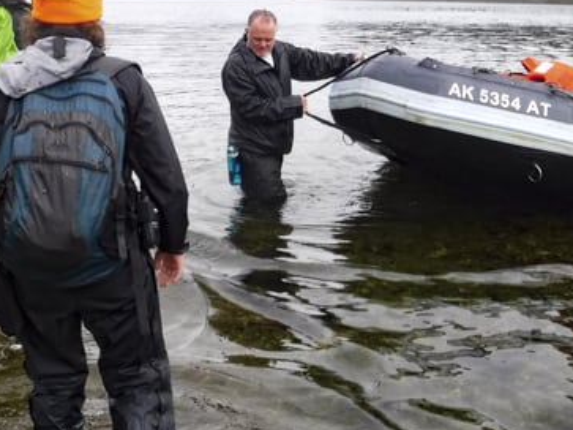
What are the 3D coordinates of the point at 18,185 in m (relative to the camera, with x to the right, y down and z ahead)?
(-0.92, -0.10, 2.80)

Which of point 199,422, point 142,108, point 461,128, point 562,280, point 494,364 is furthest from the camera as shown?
point 461,128

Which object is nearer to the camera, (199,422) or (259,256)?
(199,422)

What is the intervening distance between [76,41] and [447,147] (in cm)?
534

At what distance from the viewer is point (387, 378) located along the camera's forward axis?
4.67m

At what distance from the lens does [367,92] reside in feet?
25.6

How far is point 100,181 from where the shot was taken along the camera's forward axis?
9.22ft

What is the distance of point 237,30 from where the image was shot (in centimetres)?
4276

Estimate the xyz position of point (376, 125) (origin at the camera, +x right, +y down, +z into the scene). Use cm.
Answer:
(86, -86, 793)

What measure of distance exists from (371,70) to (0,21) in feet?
13.1

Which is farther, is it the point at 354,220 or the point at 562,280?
the point at 354,220

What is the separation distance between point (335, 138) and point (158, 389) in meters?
9.33

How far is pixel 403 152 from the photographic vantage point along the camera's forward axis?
8173 mm

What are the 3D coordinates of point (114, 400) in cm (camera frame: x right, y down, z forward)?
(-69, 74, 327)

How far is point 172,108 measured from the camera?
15325mm

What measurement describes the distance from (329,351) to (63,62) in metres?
2.77

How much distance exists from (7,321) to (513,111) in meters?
5.57

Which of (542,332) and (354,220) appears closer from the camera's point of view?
(542,332)

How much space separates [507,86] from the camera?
25.1 feet

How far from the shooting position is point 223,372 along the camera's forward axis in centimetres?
467

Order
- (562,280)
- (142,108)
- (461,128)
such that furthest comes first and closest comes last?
(461,128)
(562,280)
(142,108)

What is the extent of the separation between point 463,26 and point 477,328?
4296 centimetres

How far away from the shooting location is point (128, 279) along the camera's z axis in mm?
3059
